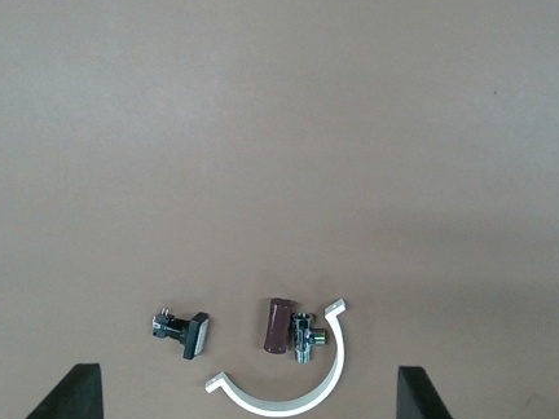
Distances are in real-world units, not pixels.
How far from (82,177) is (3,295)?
182 millimetres

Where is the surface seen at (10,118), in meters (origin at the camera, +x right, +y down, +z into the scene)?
(-0.323, -0.110, 0.599)

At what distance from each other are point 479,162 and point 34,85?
1.763 feet

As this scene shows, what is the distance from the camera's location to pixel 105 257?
2.025 ft

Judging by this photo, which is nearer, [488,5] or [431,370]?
[488,5]

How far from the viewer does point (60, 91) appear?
1.948 feet

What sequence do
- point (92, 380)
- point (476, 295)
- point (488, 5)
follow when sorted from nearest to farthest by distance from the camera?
point (92, 380)
point (488, 5)
point (476, 295)

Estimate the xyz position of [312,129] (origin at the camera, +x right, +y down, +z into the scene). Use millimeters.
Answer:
(39, -94, 593)

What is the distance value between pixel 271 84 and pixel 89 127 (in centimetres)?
22.3

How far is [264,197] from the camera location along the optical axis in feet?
1.98

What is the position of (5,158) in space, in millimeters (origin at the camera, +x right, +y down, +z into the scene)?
(-332, -62, 605)

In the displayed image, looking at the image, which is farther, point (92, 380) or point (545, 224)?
point (545, 224)

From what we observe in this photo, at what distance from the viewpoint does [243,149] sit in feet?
1.96

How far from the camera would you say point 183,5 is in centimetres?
57.9

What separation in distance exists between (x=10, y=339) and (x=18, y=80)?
0.32 m

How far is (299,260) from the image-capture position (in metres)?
0.61

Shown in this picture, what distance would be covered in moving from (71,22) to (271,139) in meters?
0.27

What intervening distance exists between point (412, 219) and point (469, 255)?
3.27 inches

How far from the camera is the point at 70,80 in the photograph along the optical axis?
59.2cm

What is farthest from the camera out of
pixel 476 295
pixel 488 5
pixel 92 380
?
pixel 476 295

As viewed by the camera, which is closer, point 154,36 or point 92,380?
point 92,380

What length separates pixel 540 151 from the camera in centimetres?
59.0

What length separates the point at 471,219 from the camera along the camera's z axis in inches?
23.67
